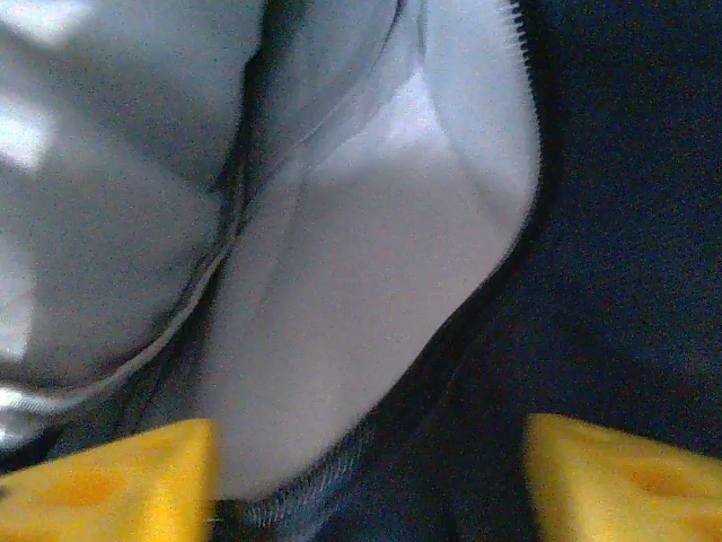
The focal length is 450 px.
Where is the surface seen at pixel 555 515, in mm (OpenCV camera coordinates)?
(36, 44, 81)

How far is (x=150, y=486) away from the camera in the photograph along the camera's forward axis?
0.07 meters

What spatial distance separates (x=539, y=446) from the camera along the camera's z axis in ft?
0.28

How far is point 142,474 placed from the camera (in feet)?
0.22

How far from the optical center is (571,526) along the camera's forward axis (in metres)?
0.07

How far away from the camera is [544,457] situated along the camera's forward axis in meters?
0.08

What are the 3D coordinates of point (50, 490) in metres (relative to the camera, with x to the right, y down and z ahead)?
(-0.047, 0.032, 0.066)

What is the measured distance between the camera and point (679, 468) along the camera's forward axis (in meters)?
0.07

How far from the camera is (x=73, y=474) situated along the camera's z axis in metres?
0.07

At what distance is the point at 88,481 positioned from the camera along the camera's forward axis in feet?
0.23

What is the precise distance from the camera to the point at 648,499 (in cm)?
6.0

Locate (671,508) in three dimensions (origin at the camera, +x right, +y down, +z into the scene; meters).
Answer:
(0.041, 0.031, 0.058)
